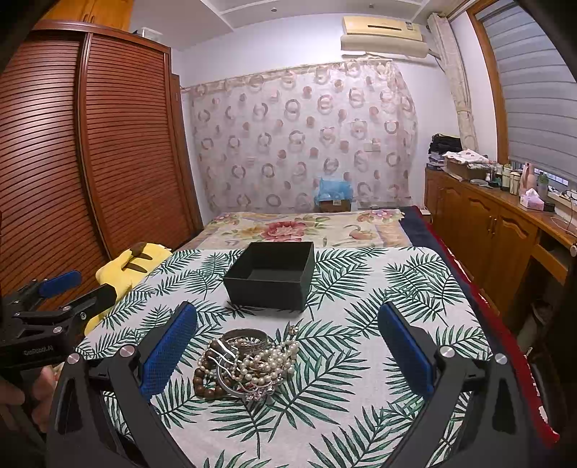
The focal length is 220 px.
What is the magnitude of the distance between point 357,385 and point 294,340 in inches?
4.14

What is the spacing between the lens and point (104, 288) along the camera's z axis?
0.124m

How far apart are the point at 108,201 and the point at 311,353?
3.456ft

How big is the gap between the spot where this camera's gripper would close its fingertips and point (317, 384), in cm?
15.8

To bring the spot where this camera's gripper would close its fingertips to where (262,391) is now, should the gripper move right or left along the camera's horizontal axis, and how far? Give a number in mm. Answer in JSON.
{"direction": "left", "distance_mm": 28}

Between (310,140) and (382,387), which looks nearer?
(382,387)

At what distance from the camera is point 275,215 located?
1603 mm

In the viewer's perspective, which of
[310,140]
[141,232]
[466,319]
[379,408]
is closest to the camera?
[379,408]

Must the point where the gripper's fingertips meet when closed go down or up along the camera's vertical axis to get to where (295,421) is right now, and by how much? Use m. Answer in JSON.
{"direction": "down", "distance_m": 0.150}

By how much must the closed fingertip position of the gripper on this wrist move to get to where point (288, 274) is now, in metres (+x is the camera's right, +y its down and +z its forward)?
(0.000, 0.025, 0.301)

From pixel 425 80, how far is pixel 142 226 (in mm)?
2720

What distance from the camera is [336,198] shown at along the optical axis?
2.062m

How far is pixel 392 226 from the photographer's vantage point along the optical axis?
124.3 centimetres

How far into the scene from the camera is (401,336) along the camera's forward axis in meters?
0.084

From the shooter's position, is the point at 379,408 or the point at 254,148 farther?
the point at 254,148

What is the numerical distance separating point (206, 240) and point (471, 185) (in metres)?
1.829

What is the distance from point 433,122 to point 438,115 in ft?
0.375

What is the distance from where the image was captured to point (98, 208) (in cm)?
71.2

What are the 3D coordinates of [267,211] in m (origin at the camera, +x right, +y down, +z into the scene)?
(-0.217, -0.337, 2.379)

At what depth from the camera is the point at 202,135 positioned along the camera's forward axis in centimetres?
209.5

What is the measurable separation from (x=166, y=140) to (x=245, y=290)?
4.272 ft

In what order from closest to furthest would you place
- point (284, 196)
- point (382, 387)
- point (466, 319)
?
point (382, 387), point (466, 319), point (284, 196)

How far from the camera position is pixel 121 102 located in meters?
0.728

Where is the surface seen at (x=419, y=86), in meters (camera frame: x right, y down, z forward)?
(1.331, -1.576, 1.511)

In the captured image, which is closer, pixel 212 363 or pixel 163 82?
pixel 212 363

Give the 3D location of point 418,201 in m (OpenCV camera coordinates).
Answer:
(1.395, -0.439, 2.037)

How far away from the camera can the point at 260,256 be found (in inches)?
17.77
